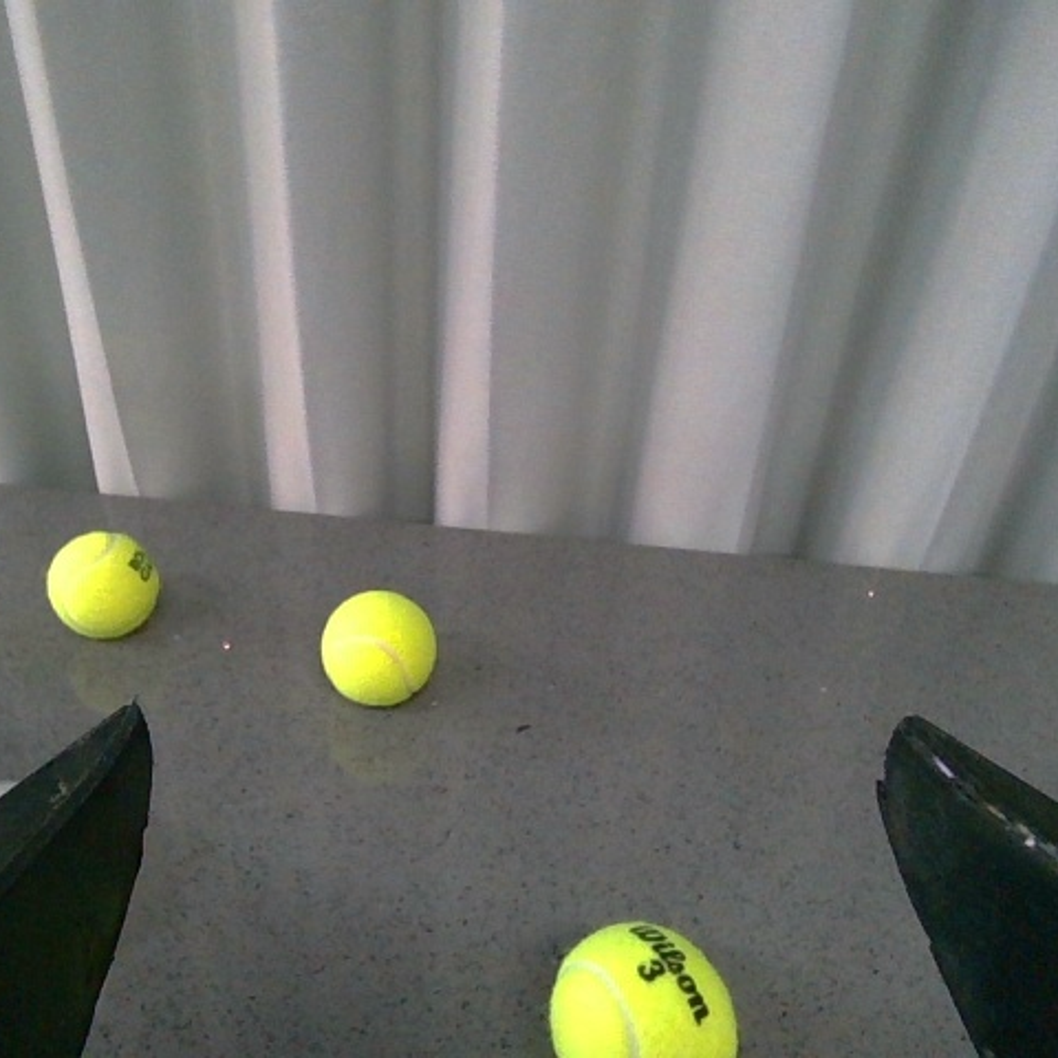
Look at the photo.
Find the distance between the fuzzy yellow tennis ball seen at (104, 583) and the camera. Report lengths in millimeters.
553

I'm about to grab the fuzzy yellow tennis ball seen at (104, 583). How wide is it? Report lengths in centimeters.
6.7

